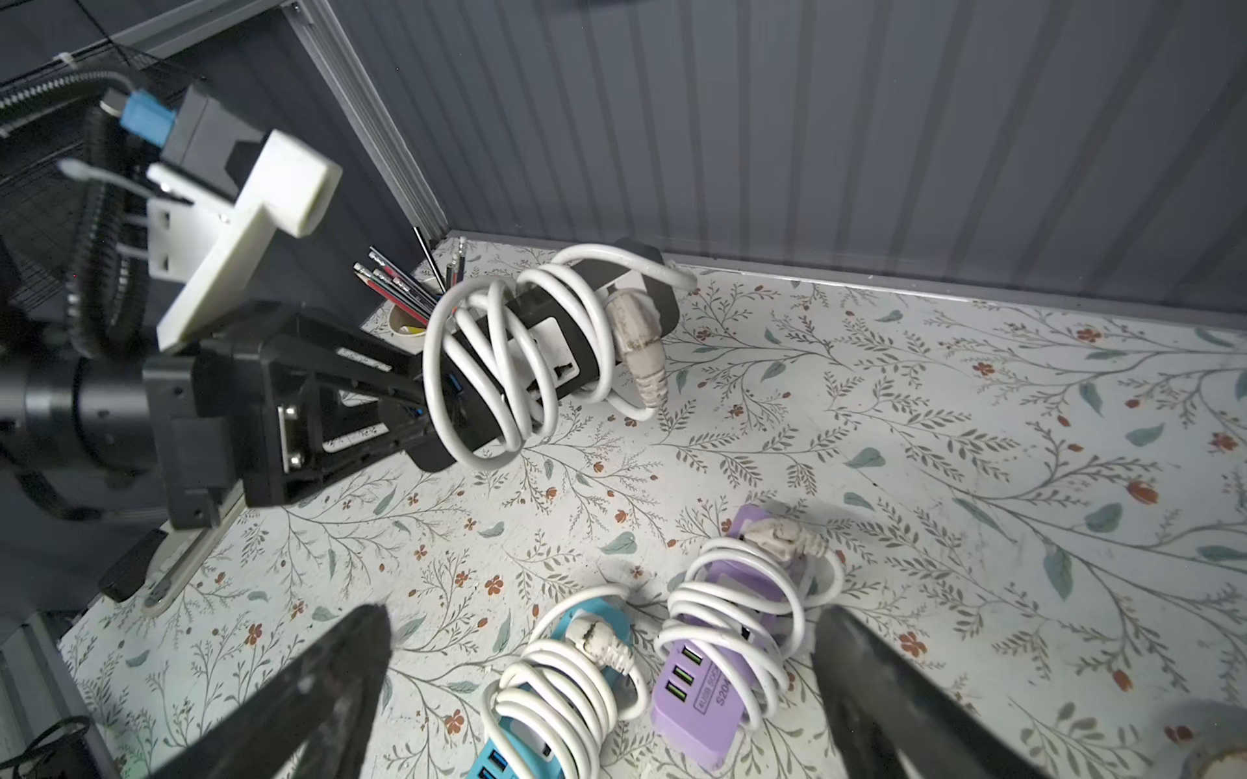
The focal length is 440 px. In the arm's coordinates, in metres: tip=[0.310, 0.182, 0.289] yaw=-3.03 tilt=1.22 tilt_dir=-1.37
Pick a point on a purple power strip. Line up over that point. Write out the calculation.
Purple power strip: at (699, 707)
Where the gripper would land: (695, 741)
Gap right in the picture ≈ 0.004 m
Gap up in the picture ≈ 0.015 m
Picture right, in the arm's axes = (cos(yaw), sin(yaw)) = (cos(-3.03), sin(-3.03)) = (-0.994, -0.111)
Picture up, in the arm's axes = (-sin(yaw), cos(yaw)) = (0.111, -0.994)
Move = gap right × picture right + gap up × picture up = 0.004 × (-0.994, -0.111) + 0.015 × (0.111, -0.994) = (-0.002, -0.015) m
Goal = tip + move = (0.310, 0.182) + (-0.002, -0.015) = (0.308, 0.167) m
Length of the move = √((-0.002)² + (-0.015)²) = 0.015 m
Already lined up (within 0.02 m)? 0.015 < 0.02, so yes
